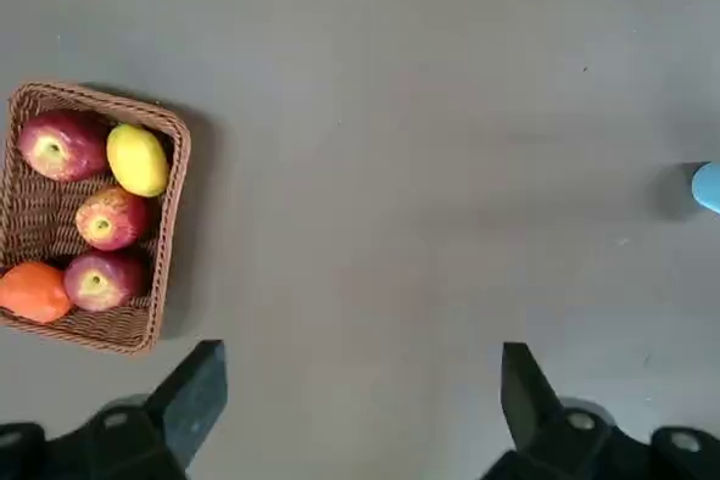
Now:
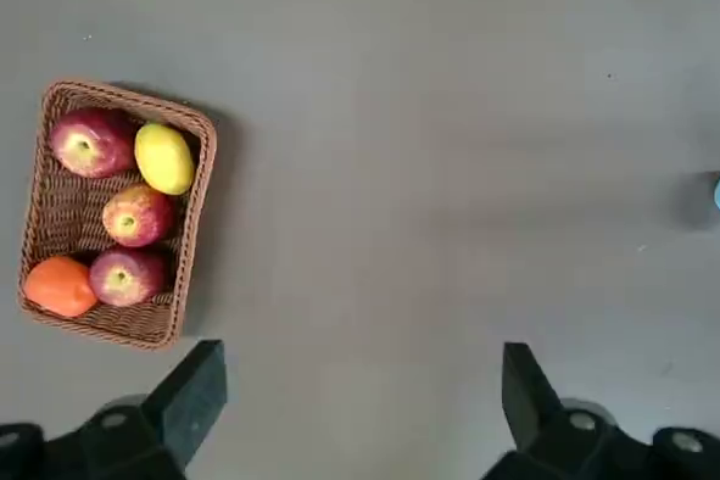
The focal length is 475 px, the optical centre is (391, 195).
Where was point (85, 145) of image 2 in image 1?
[55, 148]
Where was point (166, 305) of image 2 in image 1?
[144, 308]
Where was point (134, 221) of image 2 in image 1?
[108, 224]
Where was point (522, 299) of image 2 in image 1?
[503, 294]
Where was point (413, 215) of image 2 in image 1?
[392, 212]
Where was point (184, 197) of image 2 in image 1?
[159, 199]
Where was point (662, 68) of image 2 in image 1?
[637, 61]
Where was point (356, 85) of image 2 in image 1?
[331, 83]
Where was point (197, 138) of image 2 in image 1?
[171, 139]
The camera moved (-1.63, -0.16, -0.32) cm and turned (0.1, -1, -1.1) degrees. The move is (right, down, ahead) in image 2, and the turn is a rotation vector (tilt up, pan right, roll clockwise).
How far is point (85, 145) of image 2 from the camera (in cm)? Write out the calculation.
Same point in image 1: (55, 148)
Lens distortion: small
With the camera's turn undone = (55, 148) rotated by (-0.1, 1, 1.1) degrees = (68, 143)
Disparity in x = 68 - 85 = -17 px
Pixels from centre = 68 - 391 = -323 px
Depth = (focal length * move right - pixels from centre * move ahead) / disparity = (475 * (-1.63) - (-323) * (-0.32)) / (-17) = (-774.25 - 103.36) / (-17) = -877.61 / (-17) = 51.6 cm
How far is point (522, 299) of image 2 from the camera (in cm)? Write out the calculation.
Same point in image 1: (503, 294)
Lens distortion: small
With the camera's turn undone = (503, 294) rotated by (-0.1, 1, 1.1) degrees = (510, 298)
Disparity in x = 510 - 522 = -12 px
Pixels from centre = 510 - 391 = 119 px
Depth = (focal length * move right - pixels from centre * move ahead) / disparity = (475 * (-1.63) - 119 * (-0.32)) / (-12) = (-774.25 - (-38.08)) / (-12) = -736.17 / (-12) = 61.3 cm
